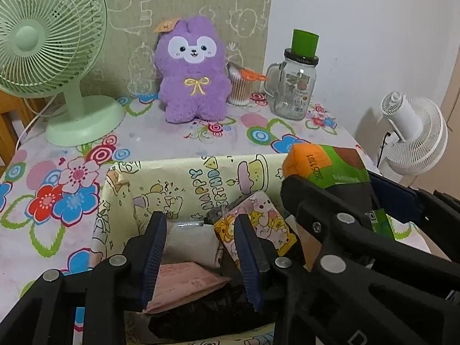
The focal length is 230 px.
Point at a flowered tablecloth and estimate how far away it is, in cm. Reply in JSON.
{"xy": [56, 190], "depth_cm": 28.8}
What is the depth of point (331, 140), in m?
0.40
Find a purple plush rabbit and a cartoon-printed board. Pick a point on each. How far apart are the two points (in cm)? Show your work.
Purple plush rabbit: at (194, 75), depth: about 38.5 cm
Cartoon-printed board: at (130, 13), depth: about 39.1 cm
Gap across the image: about 21.1 cm
Depth gap = 39.1 - 38.5 = 0.6 cm
Straight-line distance = sqrt(gap across the image^2 + depth gap^2) = sqrt(21.1^2 + 0.6^2) = 21.1 cm
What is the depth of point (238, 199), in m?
0.23
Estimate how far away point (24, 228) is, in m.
0.23
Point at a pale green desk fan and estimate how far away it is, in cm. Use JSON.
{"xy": [39, 38], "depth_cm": 20.5}
